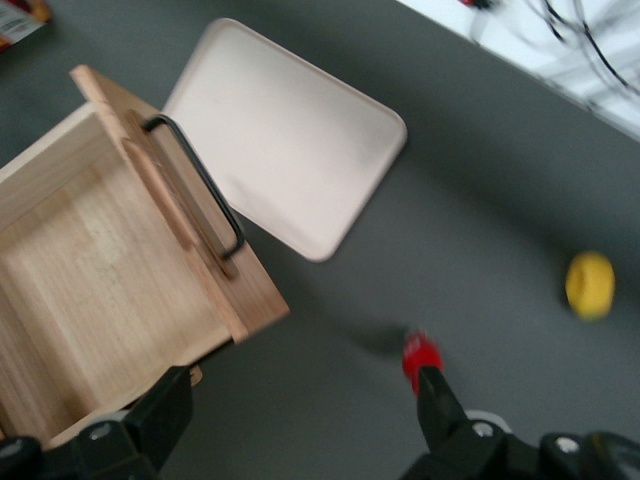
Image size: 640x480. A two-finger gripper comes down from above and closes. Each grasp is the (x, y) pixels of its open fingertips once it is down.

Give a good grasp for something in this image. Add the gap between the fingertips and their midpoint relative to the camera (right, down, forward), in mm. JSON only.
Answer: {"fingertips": [[564, 267], [611, 305]], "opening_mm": 81, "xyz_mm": [373, 65, 540]}

